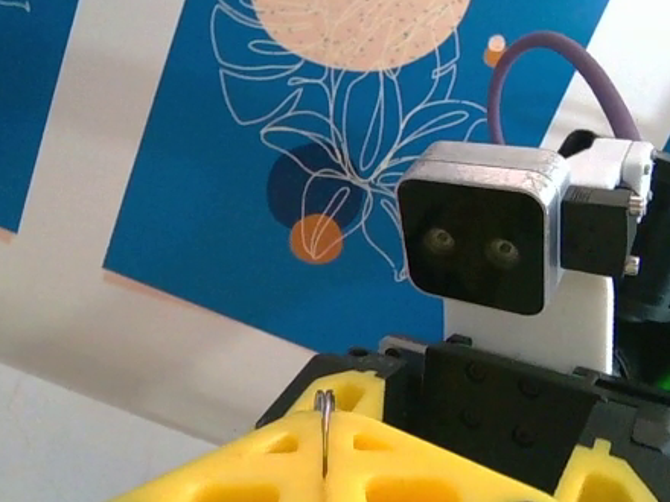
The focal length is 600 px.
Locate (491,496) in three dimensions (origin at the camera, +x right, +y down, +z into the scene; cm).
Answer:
(1.7, 2.7, 6.8)

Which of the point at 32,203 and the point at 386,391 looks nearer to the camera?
the point at 386,391

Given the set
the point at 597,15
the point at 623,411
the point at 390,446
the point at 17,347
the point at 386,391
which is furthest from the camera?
the point at 17,347

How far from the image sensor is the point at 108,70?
650mm

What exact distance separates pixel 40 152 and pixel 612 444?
693 millimetres

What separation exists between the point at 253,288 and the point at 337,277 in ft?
0.332

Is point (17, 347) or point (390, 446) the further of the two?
point (17, 347)

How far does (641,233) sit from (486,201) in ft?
0.311

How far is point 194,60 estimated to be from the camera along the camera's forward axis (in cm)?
64.3

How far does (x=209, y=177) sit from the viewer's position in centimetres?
68.1

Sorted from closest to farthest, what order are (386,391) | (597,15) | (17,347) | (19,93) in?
(386,391) → (597,15) → (19,93) → (17,347)

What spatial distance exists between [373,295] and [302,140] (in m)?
0.200

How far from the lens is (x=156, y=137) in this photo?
67.0 cm

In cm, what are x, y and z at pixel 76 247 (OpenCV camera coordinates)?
(-31.1, -0.5, 71.2)

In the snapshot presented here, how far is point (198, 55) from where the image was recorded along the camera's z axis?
2.104 feet

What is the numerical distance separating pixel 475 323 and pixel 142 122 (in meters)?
0.568

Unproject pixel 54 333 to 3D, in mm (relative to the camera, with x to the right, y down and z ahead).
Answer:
(-354, 104, 746)

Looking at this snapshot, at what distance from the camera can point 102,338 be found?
0.745 meters

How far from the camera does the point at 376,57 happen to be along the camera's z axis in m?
0.635

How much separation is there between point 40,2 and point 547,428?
0.680 metres

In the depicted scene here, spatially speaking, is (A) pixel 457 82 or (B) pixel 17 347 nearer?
(A) pixel 457 82

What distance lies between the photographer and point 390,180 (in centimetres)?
67.3

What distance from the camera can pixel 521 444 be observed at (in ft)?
0.575
